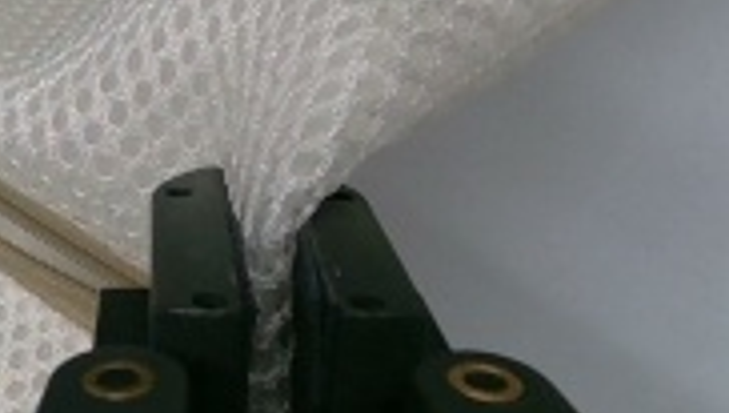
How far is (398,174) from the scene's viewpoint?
18.8 cm

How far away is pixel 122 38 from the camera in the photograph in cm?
11.3

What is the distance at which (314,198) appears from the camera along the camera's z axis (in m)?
0.10

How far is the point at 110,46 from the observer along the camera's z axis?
11.3 centimetres

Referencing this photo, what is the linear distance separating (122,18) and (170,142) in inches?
0.81

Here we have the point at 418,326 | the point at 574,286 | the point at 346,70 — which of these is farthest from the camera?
the point at 574,286

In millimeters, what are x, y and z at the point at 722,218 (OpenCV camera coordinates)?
(65, 2, 181)

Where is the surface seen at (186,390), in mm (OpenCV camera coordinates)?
(-14, 15, 67)

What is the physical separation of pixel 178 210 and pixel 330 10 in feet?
0.10

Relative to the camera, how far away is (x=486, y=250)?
18.1cm

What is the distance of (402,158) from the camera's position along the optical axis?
189 millimetres

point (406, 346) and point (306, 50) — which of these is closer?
point (406, 346)

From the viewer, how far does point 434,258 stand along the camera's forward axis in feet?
0.59

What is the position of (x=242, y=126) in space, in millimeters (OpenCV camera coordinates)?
(-15, -10, 106)

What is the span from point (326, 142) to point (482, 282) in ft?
0.28

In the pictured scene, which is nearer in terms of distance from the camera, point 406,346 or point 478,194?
point 406,346

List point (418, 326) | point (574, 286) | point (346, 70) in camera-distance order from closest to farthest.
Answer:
point (418, 326)
point (346, 70)
point (574, 286)

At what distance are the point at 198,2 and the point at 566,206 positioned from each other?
99mm

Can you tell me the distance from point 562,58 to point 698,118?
1.12 inches

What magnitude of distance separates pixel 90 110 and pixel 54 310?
27 mm

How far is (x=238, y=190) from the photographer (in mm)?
104

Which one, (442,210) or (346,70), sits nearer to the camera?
(346,70)

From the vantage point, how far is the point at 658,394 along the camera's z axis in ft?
0.56
